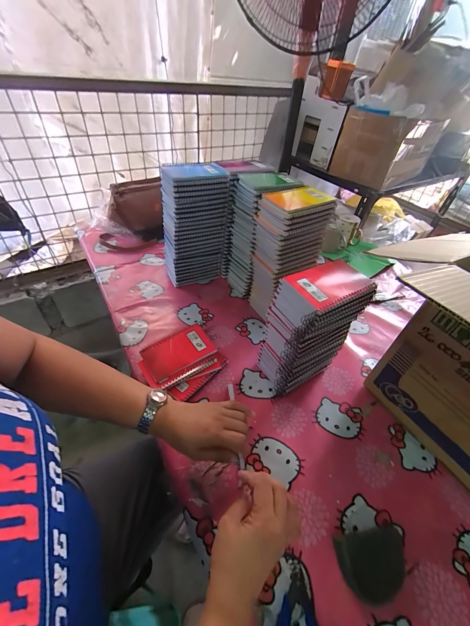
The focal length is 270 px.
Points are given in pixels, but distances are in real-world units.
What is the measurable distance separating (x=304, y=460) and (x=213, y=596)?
0.766 feet

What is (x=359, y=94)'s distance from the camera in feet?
3.100

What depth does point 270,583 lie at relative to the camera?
0.337m

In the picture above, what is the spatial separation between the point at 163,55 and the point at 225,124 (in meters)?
1.017

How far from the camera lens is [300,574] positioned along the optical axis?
13.53 inches

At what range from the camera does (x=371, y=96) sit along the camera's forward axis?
2.865ft

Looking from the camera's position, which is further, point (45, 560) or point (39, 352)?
point (39, 352)

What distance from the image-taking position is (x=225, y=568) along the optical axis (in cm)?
26.5

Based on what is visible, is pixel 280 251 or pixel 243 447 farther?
pixel 280 251

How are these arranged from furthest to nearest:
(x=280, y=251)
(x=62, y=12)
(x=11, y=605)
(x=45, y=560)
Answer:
(x=62, y=12) > (x=280, y=251) > (x=45, y=560) > (x=11, y=605)

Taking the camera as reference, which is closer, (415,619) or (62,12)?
(415,619)

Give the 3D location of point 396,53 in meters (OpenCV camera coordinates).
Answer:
(0.519, -0.835, 0.862)

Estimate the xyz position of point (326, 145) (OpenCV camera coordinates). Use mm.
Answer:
(356, -651, 1039)

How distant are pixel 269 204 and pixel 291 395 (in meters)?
0.376

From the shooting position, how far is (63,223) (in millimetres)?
932

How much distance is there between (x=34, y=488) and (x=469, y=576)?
0.536m

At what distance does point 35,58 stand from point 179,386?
1.768 meters

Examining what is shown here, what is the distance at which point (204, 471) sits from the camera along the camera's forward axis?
0.420 meters

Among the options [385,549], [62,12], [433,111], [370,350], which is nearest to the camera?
[385,549]

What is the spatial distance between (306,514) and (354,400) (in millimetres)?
228

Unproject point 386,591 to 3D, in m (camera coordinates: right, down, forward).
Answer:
(0.182, 0.335, 0.322)

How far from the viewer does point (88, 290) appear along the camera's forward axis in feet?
3.588

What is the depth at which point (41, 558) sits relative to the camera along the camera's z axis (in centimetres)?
18.1
